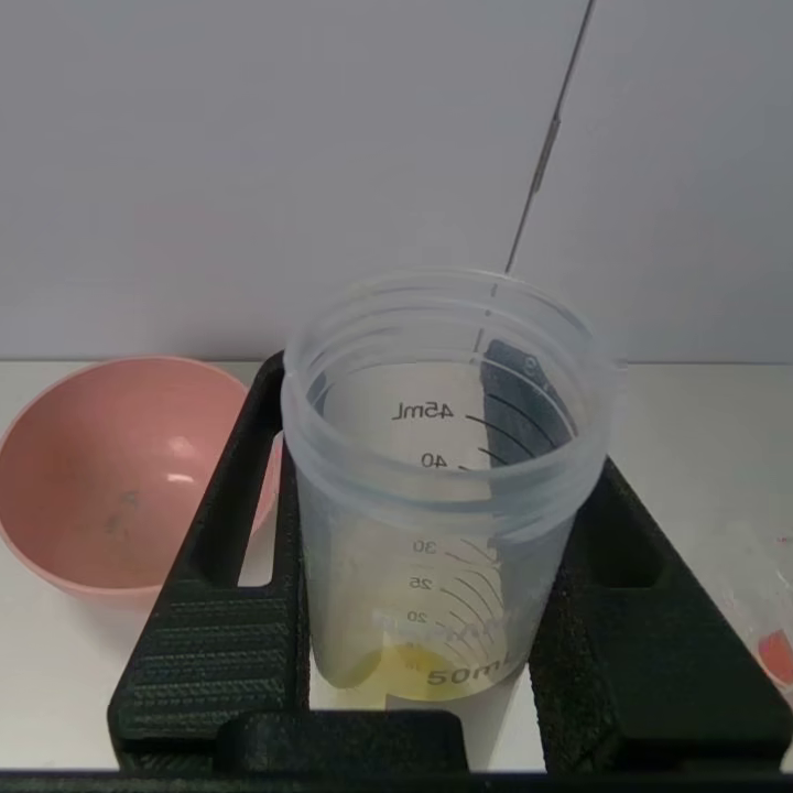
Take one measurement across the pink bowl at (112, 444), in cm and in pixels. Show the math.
True size ≈ 13.7 cm
Edges: (52, 582), (151, 356)
Size in the image = √((151 - 52)² + (582 - 356)²) = 247 px
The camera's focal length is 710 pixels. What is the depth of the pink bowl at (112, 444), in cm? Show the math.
Depth = focal length · true size / size in the image = 710 · 13.7 / 247 = 39.4 cm
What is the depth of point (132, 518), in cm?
42.8
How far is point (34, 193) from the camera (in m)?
0.40
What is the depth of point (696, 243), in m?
0.46
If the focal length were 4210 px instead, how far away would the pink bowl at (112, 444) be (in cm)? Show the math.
Depth = focal length · true size / size in the image = 4210 · 13.7 / 247 = 233.5 cm
